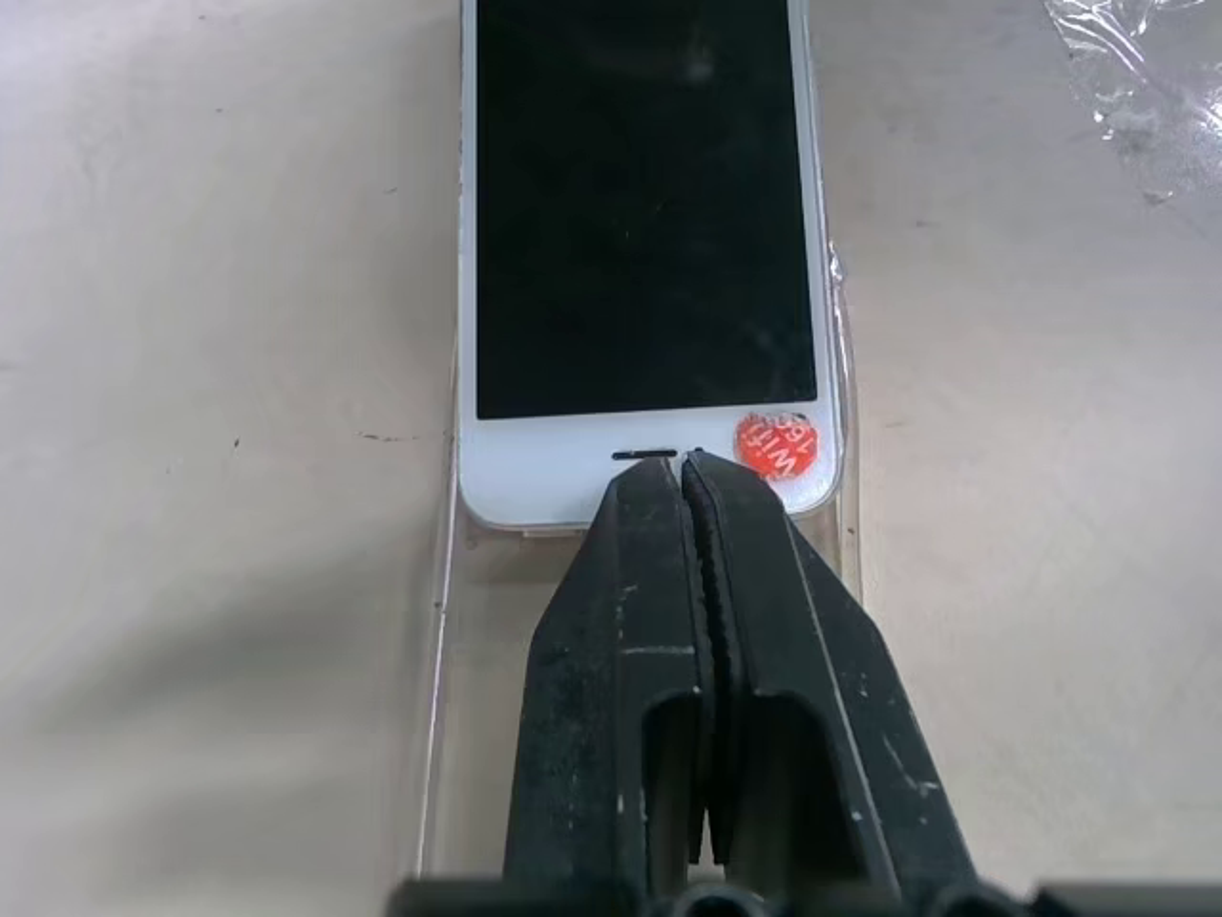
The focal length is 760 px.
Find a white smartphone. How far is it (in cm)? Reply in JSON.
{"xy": [646, 272], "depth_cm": 11.0}
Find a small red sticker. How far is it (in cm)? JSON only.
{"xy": [774, 444], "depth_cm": 10.4}
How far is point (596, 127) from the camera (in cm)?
11.4
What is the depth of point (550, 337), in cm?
10.9
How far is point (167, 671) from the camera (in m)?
0.111
